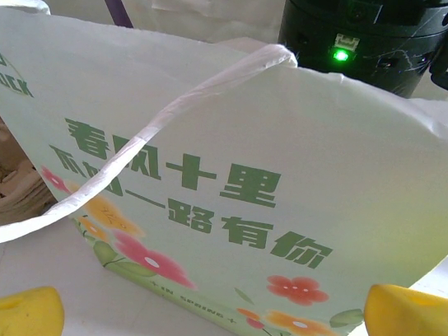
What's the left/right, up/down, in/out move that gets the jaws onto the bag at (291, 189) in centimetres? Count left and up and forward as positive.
(-2.3, +2.9, +1.7)

